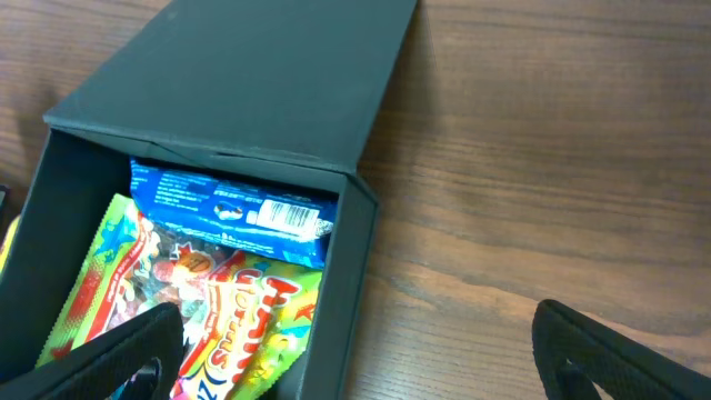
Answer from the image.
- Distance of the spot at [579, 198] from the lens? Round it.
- I'd say 0.22 m.
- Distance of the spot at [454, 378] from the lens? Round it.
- I'd say 0.22 m.
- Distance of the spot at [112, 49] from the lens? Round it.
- I'd say 0.33 m.
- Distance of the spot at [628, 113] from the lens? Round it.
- I'd say 0.22 m.
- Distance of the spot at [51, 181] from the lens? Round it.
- I'd say 0.23 m.
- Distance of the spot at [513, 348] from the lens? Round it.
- I'd say 0.21 m.
